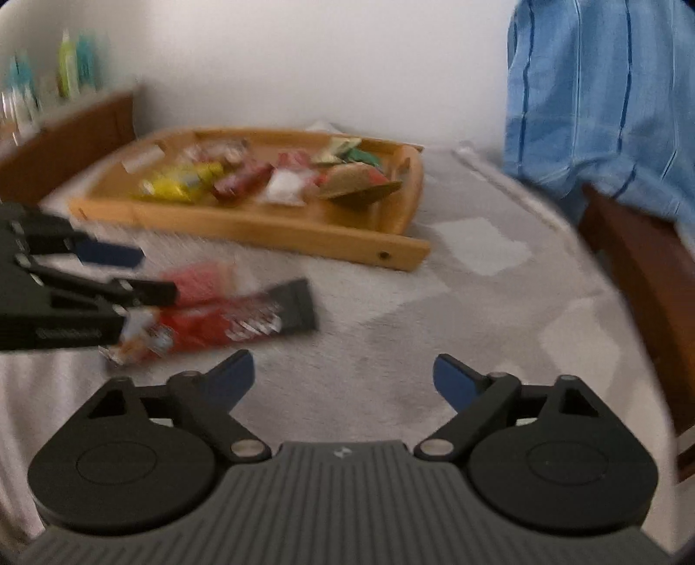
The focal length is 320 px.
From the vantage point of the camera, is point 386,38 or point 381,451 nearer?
point 381,451

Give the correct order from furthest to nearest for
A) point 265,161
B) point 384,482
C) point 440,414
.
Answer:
point 265,161 > point 440,414 > point 384,482

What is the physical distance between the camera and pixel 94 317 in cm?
10.7

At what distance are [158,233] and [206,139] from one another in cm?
25.5

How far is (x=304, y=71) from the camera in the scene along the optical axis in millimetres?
544

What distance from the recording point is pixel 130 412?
0.200 feet

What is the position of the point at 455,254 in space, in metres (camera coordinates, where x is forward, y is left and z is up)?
(0.265, -0.094, 0.018)

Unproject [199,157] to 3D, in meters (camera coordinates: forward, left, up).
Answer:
(0.341, 0.172, 0.142)

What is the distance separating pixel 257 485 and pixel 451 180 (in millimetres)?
425

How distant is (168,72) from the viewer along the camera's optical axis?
56.2cm

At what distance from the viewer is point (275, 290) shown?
0.20 meters

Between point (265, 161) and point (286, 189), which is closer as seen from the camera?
point (286, 189)

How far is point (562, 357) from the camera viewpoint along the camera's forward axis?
19.1cm

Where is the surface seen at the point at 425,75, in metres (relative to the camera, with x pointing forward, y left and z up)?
(0.507, -0.153, 0.374)

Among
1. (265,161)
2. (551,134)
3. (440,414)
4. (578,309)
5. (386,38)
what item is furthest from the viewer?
(386,38)

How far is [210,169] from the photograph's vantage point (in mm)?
307

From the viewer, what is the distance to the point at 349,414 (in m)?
0.16

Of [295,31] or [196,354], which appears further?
[295,31]

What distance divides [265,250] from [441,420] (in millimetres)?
176

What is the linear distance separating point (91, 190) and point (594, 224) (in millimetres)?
711

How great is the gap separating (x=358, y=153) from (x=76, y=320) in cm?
32.5

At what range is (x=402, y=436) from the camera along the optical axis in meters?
0.15

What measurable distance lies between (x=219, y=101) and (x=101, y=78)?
412mm
